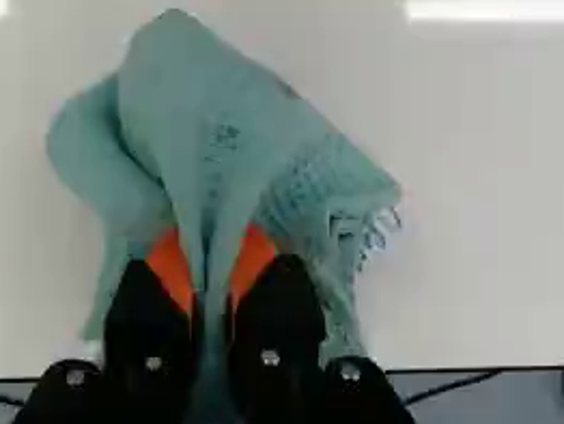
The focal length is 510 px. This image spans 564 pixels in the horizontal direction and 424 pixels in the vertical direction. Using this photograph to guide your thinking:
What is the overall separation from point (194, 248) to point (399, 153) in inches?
6.34

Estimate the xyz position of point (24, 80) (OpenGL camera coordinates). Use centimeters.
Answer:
(-14.0, 7.1, -25.7)

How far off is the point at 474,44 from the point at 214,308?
22.9 cm

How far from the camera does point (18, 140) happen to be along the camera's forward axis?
0.26 meters

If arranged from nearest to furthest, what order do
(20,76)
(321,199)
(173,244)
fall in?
(173,244)
(321,199)
(20,76)

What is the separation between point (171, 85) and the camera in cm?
18.6

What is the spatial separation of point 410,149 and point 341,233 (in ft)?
0.36

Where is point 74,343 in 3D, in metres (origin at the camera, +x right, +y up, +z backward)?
(-0.106, -0.067, -0.257)

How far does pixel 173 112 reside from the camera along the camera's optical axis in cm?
18.3

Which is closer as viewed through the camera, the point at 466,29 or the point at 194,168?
the point at 194,168

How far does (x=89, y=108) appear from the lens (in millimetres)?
190

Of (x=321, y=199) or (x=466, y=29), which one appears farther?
(x=466, y=29)

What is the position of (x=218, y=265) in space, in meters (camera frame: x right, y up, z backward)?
(-0.020, -0.016, -0.161)

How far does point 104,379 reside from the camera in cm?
12.7

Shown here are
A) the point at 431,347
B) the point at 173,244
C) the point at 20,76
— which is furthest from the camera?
the point at 431,347

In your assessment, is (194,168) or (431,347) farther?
(431,347)

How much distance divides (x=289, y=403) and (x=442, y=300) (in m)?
0.18

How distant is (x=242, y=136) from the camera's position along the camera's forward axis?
0.19 m

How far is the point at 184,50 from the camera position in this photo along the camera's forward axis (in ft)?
0.63

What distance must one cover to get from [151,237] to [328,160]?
0.07 metres

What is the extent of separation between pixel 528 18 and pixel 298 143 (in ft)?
0.62

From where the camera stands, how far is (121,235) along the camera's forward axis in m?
0.18

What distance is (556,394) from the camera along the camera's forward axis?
1.10 meters
